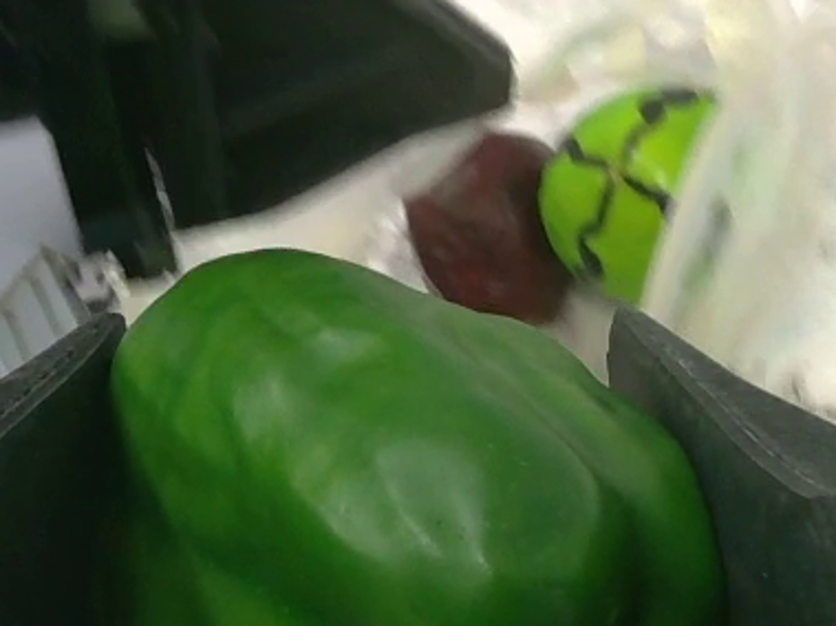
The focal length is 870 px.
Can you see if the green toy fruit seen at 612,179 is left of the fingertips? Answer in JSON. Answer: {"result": false}
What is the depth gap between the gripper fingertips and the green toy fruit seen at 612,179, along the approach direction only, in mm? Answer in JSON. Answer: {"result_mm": 113}
